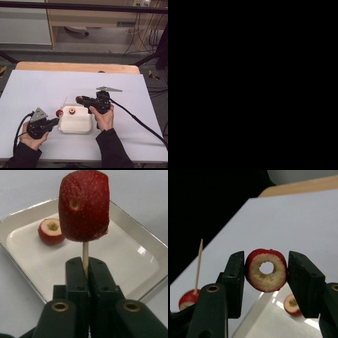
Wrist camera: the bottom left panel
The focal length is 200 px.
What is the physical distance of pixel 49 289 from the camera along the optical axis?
0.18 meters

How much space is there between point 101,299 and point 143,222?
0.758 ft

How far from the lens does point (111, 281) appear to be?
8.4 cm

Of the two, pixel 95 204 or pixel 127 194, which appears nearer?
pixel 95 204

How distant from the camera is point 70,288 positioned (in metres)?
0.08

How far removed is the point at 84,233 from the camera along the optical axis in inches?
3.52

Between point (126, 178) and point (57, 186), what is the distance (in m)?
0.12

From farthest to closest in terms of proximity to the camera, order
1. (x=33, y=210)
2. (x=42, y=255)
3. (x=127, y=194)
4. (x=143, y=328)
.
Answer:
(x=127, y=194)
(x=33, y=210)
(x=42, y=255)
(x=143, y=328)

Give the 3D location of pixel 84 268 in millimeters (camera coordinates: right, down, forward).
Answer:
(0, 7, 98)

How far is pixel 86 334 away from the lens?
0.08 meters

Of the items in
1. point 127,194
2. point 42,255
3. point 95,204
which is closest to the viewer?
point 95,204

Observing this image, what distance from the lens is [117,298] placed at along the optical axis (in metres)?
0.08

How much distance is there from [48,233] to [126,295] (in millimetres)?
98

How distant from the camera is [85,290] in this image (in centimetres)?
7.9

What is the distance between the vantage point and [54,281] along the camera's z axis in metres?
0.19

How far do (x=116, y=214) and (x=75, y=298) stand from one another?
0.20 m

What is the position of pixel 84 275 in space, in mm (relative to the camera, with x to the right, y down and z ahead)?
(0, 10, 91)

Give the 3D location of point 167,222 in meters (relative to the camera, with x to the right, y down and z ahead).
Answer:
(0.115, -0.044, 0.298)

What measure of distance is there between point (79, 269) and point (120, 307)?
30mm

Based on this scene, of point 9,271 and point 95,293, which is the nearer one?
point 95,293

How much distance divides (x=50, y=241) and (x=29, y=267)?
0.111 feet

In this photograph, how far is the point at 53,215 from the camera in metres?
0.25
